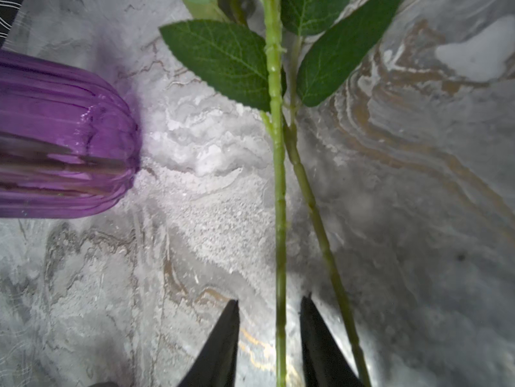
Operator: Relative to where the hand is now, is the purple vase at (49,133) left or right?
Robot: Left
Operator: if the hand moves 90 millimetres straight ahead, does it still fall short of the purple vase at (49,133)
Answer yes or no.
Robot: No
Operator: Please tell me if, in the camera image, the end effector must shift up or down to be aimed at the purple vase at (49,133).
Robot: Up
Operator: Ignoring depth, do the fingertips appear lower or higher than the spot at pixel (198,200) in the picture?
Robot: Lower
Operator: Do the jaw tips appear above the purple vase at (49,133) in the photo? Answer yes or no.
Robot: No
